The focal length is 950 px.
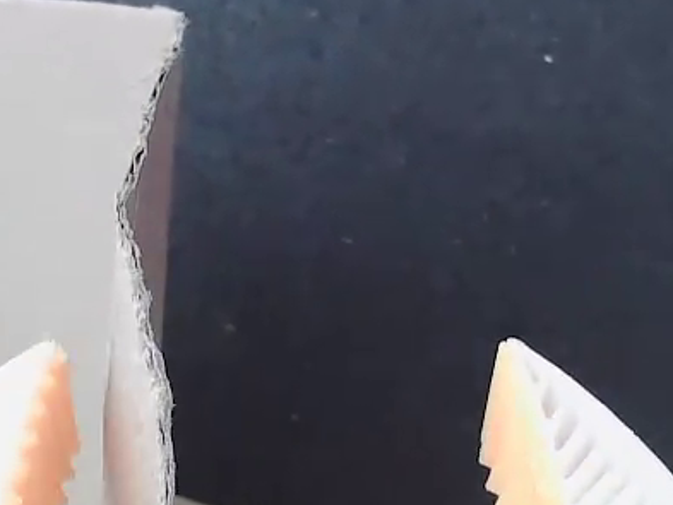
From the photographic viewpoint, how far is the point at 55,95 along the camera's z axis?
0.15 metres

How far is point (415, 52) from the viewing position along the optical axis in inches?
10.60

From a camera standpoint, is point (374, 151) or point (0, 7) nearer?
point (0, 7)

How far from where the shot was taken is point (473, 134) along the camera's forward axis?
0.27m

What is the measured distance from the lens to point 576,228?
0.843 ft

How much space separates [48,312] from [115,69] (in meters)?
0.05

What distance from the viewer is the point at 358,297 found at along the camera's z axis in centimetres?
27.1

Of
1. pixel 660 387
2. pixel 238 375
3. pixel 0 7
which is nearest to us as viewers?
pixel 0 7

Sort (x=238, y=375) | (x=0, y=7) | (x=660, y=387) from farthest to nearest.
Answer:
(x=238, y=375) > (x=660, y=387) > (x=0, y=7)

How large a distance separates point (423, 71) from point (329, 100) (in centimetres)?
2.9

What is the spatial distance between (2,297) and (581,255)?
158 mm

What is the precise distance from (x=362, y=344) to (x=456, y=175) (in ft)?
0.18

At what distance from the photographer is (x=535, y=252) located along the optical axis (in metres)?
0.26

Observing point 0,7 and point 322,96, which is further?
point 322,96

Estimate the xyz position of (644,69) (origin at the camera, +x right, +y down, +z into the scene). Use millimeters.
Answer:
(90, -52, 253)

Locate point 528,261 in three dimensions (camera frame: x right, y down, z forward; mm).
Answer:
(54, 3, 260)

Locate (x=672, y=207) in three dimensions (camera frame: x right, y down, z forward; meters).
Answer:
(0.095, -0.012, 0.251)

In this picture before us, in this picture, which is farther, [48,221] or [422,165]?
[422,165]

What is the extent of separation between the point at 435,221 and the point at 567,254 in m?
0.04

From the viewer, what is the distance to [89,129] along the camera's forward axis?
0.15m

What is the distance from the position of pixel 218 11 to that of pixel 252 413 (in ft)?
0.41

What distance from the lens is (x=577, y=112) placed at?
25.8cm

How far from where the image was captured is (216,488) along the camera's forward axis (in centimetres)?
27.8
